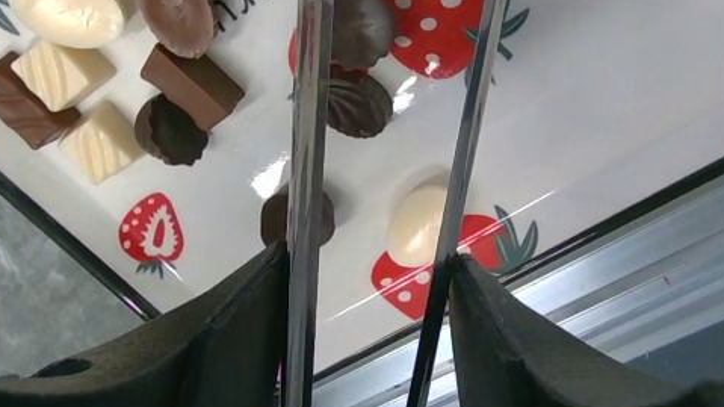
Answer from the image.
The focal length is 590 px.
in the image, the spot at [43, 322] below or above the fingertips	Below.
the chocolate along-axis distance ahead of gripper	4.0 inches.
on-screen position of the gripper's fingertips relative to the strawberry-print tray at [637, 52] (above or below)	Below.
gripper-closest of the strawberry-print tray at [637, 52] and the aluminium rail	The strawberry-print tray.
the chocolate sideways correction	Left: 2.7 inches.
